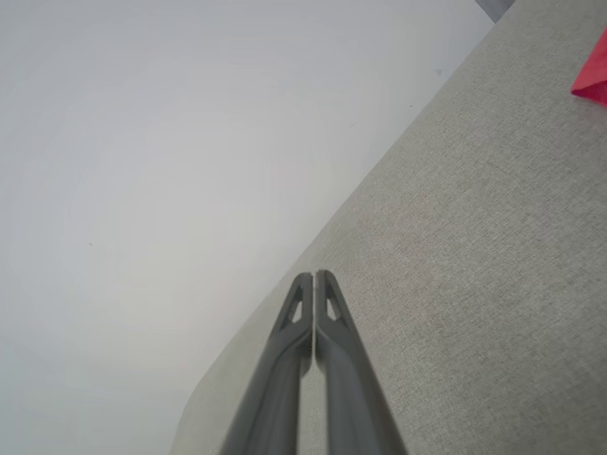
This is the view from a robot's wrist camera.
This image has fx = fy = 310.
Tell me the distance from the viewpoint to the spot at pixel (297,52). I need it in centimeters. 49.4 cm.
How far away from the viewer does the spot at pixel (38,26) sit (centimeters)? 44.4 cm.
The spot at pixel (138,76) to the spot at pixel (297,52), how far (centimeters)? 25.6 cm.
what depth is the spot at pixel (254,226) at
I need it in centimeters. 64.3 cm.
Say whether the spot at pixel (143,106) is located less than 80 cm from the camera that shot this. Yes.
